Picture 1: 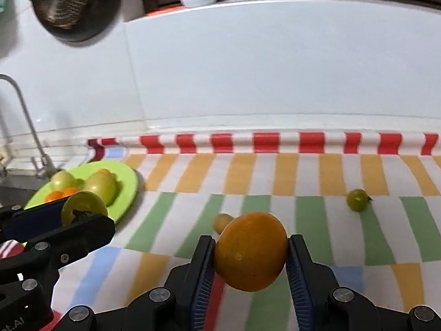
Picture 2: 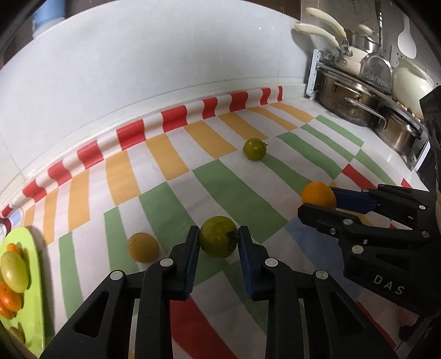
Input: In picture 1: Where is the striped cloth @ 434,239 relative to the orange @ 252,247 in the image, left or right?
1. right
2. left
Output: 1
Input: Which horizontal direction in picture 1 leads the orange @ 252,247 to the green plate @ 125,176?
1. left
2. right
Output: 1
